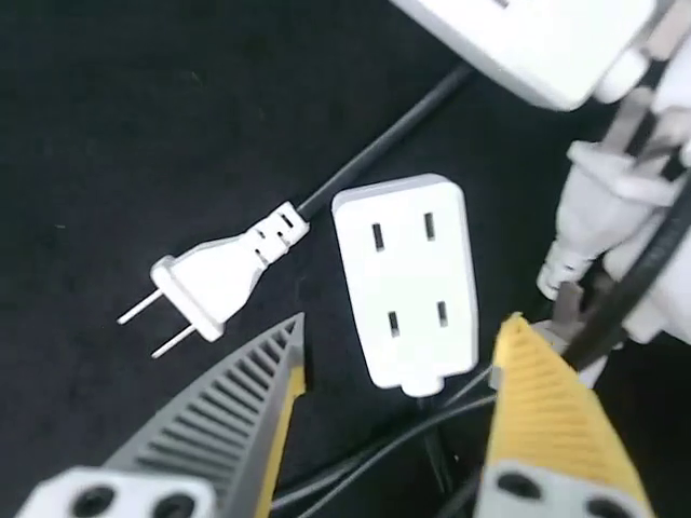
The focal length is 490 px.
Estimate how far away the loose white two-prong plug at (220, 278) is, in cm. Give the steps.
Actual size ~ 2.0 cm
Edges: (187, 251), (246, 300)
Size in the image = sqrt((246 - 187)**2 + (300 - 251)**2) = 77 px
Depth = focal length * actual size / size in the image = 490 * 2.0 / 77 = 12.7 cm
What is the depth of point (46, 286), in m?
0.138
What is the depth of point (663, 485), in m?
0.151
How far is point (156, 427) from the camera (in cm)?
8.7
